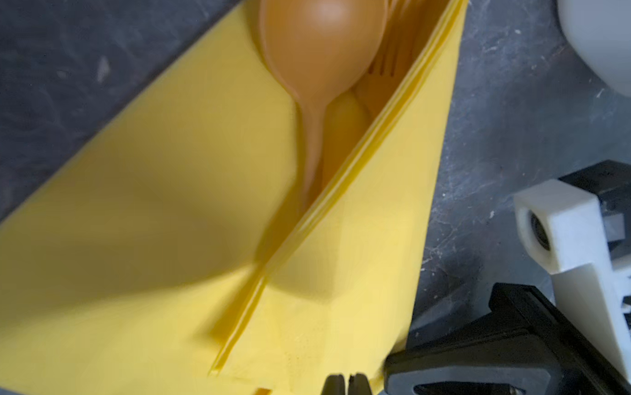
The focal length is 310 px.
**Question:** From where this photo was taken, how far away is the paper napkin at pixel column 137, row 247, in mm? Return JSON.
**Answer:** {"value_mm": 101}

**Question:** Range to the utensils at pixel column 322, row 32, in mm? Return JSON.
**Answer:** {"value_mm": 95}

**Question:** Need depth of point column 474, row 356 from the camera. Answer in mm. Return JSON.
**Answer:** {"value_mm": 144}

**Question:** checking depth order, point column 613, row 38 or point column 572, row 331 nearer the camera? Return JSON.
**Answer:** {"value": "point column 613, row 38"}

